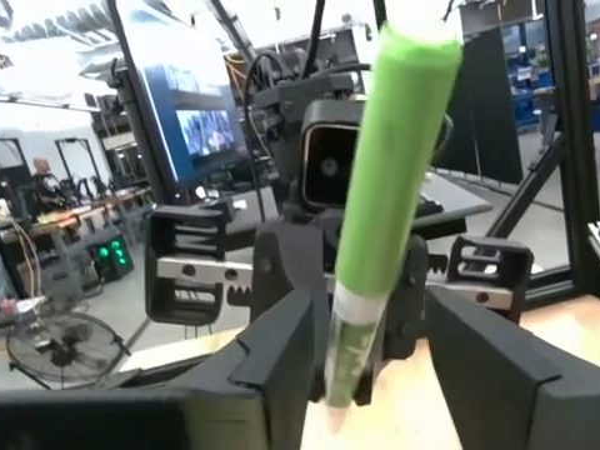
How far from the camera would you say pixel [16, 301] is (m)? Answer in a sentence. I'd say 3.92 meters.
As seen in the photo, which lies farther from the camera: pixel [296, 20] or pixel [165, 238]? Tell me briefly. Probably pixel [296, 20].
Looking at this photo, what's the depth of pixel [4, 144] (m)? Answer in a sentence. That's 4.72 meters.
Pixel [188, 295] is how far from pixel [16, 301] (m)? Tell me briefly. ~4.56 meters
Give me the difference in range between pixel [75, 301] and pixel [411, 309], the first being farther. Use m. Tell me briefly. Close to 4.25 meters.
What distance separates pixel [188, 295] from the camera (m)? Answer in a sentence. It's 0.21 meters away.
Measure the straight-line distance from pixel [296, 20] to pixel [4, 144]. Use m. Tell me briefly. roughly 3.63 meters
